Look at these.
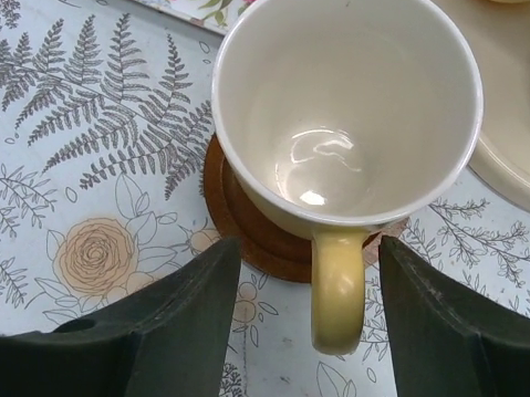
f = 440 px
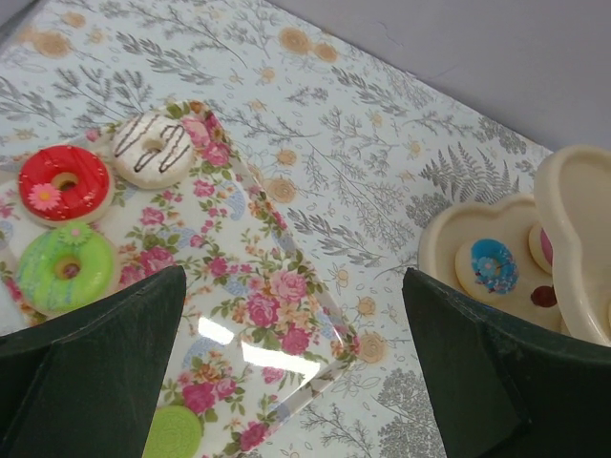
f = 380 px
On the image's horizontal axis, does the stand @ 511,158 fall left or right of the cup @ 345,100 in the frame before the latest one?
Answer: right
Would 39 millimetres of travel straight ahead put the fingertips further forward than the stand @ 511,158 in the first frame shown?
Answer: no
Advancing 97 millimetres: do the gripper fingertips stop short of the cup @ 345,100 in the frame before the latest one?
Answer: no
